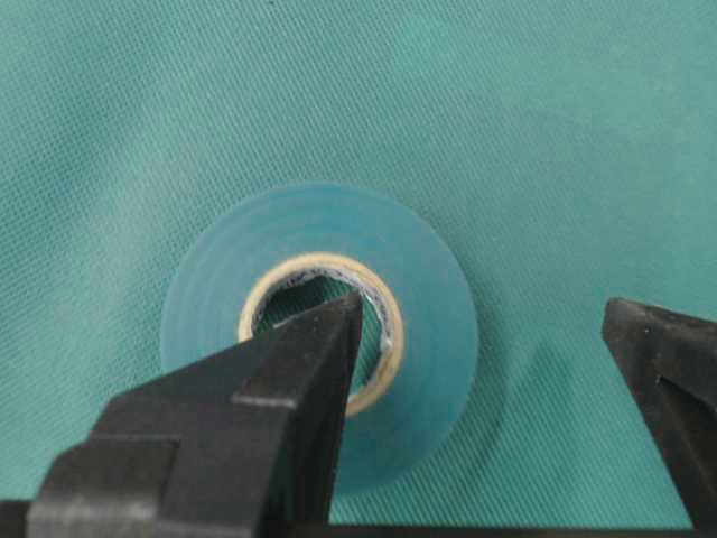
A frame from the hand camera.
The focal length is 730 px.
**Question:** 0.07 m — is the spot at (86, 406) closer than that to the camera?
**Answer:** No.

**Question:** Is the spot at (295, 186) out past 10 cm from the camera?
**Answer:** Yes.

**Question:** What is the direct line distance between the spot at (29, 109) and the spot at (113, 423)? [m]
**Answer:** About 0.125 m apart.

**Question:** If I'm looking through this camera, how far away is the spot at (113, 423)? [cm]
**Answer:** The depth is 8.0 cm.

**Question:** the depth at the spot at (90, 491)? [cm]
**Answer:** The camera is 7.1 cm from the spot at (90, 491).

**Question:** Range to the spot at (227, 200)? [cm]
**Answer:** Roughly 17.8 cm from the viewpoint.

